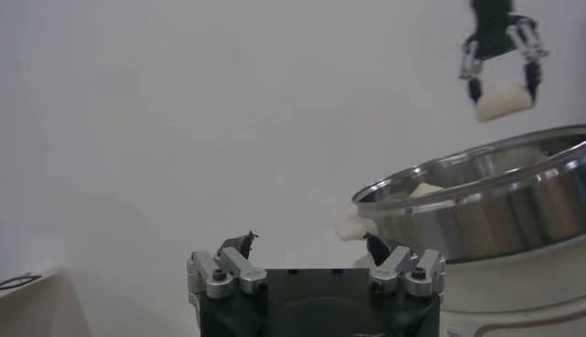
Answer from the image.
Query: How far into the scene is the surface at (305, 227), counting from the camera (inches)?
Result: 27.2 inches.
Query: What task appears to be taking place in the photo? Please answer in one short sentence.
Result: A robotic gripper appears to be moving a pale, bun-like item into or out of a round metal steamer.
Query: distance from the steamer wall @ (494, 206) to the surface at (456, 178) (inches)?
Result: 9.7 inches.
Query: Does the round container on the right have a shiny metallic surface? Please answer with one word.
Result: Yes
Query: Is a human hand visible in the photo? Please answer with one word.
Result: No
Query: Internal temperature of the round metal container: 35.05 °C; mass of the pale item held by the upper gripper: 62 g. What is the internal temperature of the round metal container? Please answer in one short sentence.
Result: The internal temperature of the round metal container is 35.05 °C.
